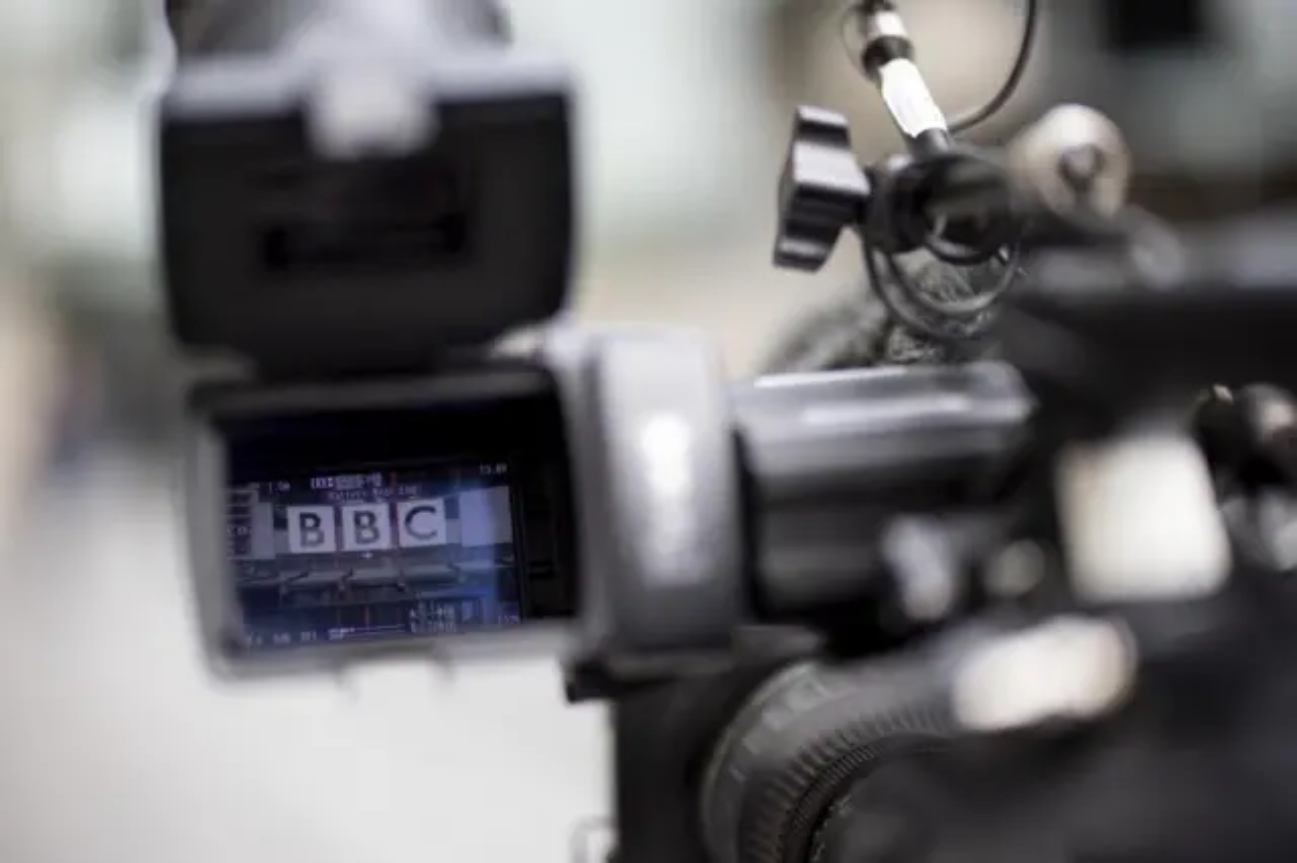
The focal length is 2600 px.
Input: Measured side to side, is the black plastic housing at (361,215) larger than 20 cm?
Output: nope
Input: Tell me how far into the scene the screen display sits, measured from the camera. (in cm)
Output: 62.3 cm
